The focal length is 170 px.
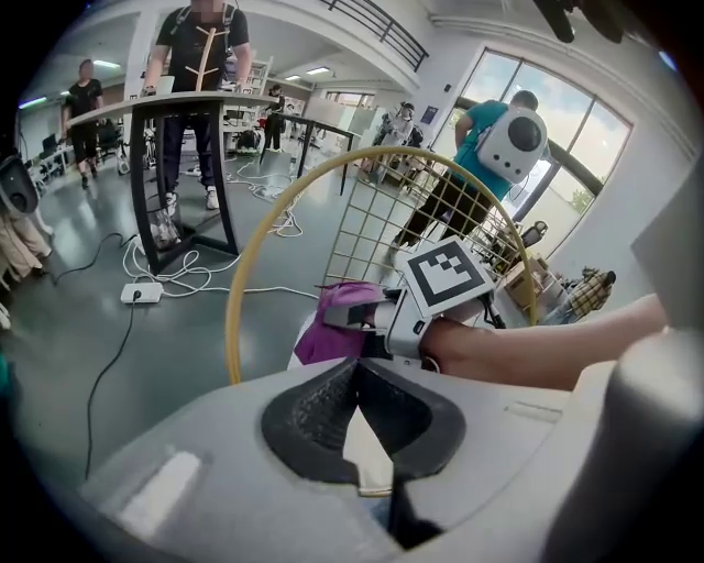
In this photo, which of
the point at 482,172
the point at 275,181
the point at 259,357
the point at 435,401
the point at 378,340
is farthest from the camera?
the point at 275,181

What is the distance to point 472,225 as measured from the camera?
3.375 ft

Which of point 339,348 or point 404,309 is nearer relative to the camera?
point 404,309

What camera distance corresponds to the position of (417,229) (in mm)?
1267

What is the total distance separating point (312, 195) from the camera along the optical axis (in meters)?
1.603

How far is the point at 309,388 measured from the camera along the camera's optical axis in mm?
72

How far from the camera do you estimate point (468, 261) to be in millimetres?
123

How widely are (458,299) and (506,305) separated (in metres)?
2.512

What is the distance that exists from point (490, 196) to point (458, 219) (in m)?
0.976

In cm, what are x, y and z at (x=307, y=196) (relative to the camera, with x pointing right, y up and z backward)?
(-48.2, 82.2, -154.2)

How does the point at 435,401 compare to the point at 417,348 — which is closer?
the point at 435,401

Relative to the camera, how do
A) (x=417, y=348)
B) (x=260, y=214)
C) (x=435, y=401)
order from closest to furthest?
(x=435, y=401)
(x=417, y=348)
(x=260, y=214)

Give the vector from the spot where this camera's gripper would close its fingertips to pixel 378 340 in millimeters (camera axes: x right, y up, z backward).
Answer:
(18, -16, -66)

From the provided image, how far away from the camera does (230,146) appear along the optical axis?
1842 mm

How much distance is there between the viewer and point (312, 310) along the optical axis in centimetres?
75.3

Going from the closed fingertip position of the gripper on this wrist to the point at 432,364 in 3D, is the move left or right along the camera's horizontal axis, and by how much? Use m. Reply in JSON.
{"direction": "right", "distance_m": 0.058}

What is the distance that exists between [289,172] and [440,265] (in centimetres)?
243.4

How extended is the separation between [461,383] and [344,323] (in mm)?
124

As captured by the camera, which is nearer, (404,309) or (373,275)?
(404,309)

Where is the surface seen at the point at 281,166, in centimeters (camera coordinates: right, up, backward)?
(-103.9, 155.9, -196.0)

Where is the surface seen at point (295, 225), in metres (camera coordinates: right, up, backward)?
(-0.434, 0.376, -1.136)

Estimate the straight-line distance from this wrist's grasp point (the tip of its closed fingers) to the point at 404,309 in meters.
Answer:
0.047

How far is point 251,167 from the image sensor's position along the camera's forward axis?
5.398ft

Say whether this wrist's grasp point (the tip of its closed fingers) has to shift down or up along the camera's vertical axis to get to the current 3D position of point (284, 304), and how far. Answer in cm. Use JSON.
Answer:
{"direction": "down", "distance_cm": 6.7}

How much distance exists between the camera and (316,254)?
1021 mm

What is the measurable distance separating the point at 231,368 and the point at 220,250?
0.913 metres

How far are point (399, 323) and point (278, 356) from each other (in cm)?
60.4
